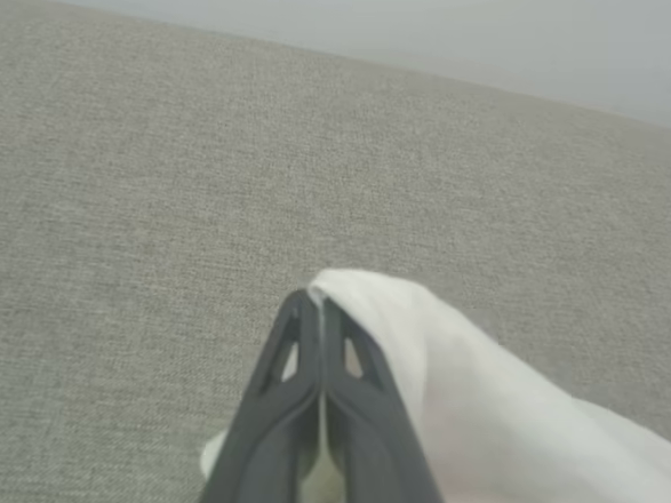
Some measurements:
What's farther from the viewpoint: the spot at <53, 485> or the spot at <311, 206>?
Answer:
the spot at <311, 206>
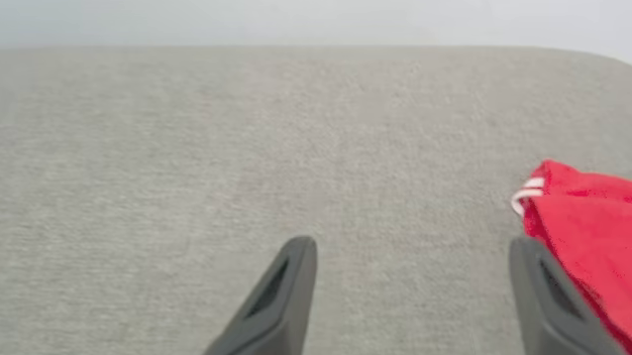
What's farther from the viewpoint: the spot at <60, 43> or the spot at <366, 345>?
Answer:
the spot at <60, 43>
